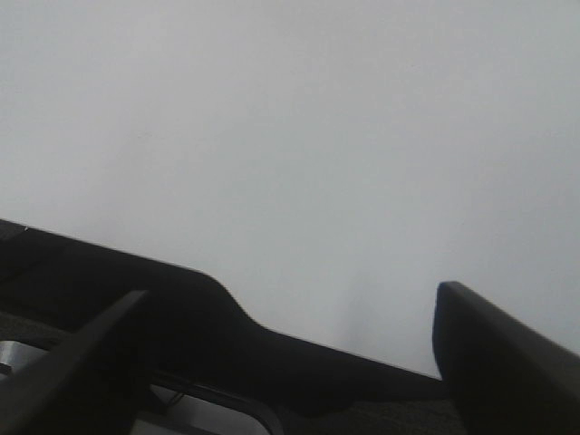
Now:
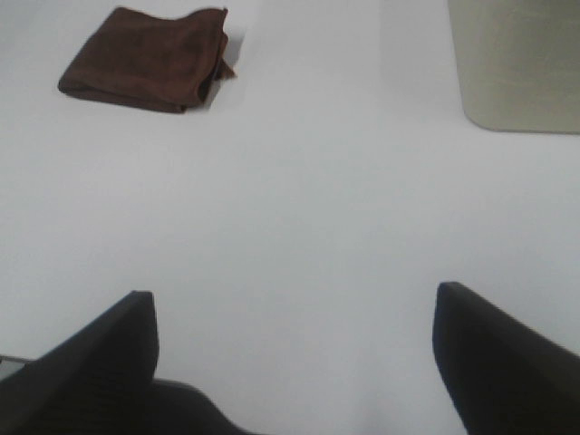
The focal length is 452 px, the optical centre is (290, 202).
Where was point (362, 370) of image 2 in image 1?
[399, 288]
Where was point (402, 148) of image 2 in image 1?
[497, 18]
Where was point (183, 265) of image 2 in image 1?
[212, 147]
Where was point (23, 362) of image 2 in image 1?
[42, 235]
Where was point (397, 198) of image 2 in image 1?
[477, 88]
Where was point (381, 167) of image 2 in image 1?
[464, 43]
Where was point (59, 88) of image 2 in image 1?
out of view
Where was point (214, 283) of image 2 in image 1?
[245, 172]
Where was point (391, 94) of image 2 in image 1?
out of view
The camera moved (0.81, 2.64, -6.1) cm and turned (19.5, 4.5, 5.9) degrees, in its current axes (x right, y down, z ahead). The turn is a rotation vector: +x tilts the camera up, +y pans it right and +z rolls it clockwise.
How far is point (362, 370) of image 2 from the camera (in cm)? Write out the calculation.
In image 1: (399, 288)
Lens distortion: small
With the camera's turn undone = (399, 288) rotated by (-19.5, -4.5, -5.9) degrees = (391, 450)
Parallax in y = 450 - 370 = 80 px
Pixels from centre = 450 - 202 = 248 px
Depth = (focal length * move down - pixels from centre * move ahead) / parallax = (452 * 2.64 - 248 * (-6.1)) / 80 = (1193.28 - (-1512.8)) / 80 = 2706.08 / 80 = 33.8 cm
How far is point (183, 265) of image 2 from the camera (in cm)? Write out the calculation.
In image 1: (212, 147)
Lens distortion: small
With the camera's turn undone = (212, 147) rotated by (-19.5, -4.5, -5.9) degrees = (175, 314)
Parallax in y = 314 - 265 = 49 px
Pixels from centre = 314 - 202 = 112 px
Depth = (focal length * move down - pixels from centre * move ahead) / parallax = (452 * 2.64 - 112 * (-6.1)) / 49 = (1193.28 - (-683.2)) / 49 = 1876.48 / 49 = 38.3 cm
